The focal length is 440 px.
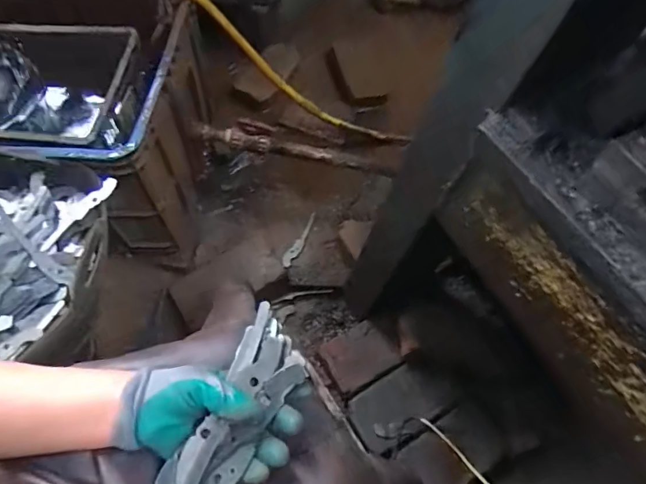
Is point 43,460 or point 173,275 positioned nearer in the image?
point 43,460

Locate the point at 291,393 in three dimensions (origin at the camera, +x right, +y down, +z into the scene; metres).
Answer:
(-0.029, 0.139, 0.406)

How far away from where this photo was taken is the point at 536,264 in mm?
472

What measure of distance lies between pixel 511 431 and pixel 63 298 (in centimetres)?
82.9

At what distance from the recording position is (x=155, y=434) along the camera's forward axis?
1.248 ft

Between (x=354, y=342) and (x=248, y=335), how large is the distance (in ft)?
1.77

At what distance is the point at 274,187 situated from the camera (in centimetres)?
114.9

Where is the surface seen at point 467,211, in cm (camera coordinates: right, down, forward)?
(17.2, -3.7, 53.6)

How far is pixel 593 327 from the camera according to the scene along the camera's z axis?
1.463 ft

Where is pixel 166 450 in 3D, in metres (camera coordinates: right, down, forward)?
(-0.140, 0.187, 0.387)

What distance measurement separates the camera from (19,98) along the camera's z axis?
976mm

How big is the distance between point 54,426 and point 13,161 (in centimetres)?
50.3

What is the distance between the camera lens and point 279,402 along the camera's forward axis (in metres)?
0.40

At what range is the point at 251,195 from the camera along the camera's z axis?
1148 millimetres

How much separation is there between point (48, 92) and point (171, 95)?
13.21 inches

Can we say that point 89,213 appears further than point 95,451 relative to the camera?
Yes

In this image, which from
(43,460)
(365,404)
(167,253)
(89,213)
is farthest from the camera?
(167,253)

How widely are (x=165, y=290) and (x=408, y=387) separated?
0.58 m

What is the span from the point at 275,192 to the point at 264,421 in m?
0.82

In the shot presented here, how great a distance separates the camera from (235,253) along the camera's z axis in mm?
1029

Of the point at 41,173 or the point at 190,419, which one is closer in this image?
the point at 190,419

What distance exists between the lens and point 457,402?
901mm

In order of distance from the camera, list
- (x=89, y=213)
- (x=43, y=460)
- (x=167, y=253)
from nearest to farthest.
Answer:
(x=43, y=460)
(x=89, y=213)
(x=167, y=253)
